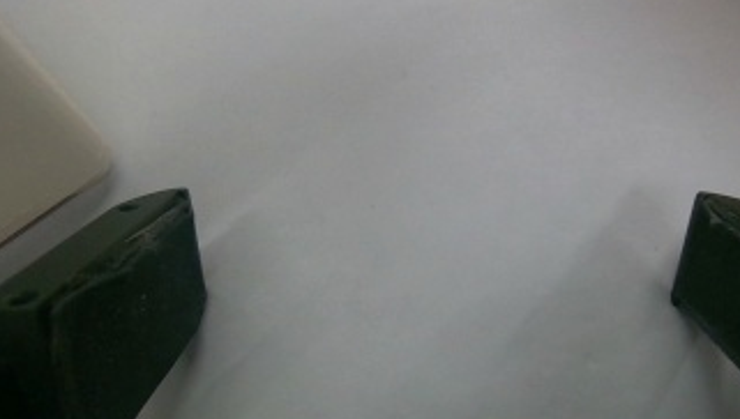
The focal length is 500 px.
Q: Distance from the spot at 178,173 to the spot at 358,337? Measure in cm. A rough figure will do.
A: The spot at 358,337 and the spot at 178,173 sit about 5cm from each other.
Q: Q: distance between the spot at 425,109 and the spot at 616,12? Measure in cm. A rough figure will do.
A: The direct distance between the spot at 425,109 and the spot at 616,12 works out to 5cm.
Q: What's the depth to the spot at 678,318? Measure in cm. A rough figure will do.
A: The depth of the spot at 678,318 is 9cm.
